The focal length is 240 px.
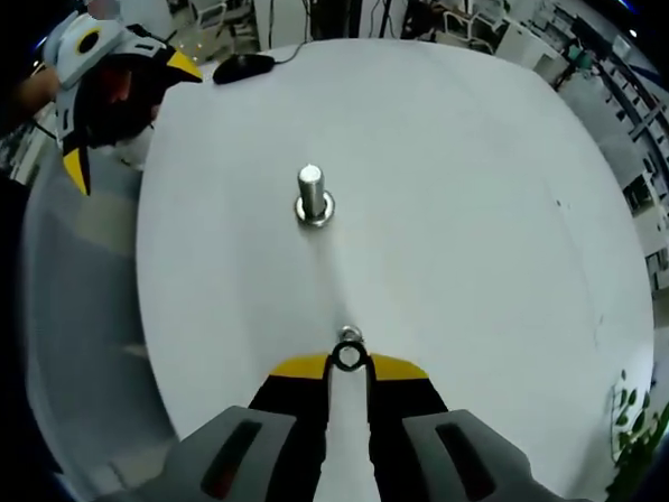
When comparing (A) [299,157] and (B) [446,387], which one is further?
(A) [299,157]

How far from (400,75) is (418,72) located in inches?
1.89

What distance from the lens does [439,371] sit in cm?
18.1

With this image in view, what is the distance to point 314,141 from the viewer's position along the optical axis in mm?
256

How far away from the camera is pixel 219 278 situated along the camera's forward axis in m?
0.206

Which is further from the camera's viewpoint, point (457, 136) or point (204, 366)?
point (457, 136)

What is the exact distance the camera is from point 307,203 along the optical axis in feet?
0.621

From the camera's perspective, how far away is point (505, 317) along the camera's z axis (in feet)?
0.639

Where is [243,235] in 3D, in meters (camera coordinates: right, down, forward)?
(-0.088, -0.015, 0.219)

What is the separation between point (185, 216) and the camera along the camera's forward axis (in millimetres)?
226

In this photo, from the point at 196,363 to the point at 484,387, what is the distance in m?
0.282

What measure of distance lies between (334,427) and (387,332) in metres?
0.099

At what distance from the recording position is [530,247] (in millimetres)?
220

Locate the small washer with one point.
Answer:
(350, 356)

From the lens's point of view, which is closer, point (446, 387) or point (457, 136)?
point (446, 387)

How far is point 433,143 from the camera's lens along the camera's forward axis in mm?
260

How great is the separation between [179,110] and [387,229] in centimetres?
38.9

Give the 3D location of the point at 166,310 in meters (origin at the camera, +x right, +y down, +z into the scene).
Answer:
(-0.173, 0.061, 0.194)
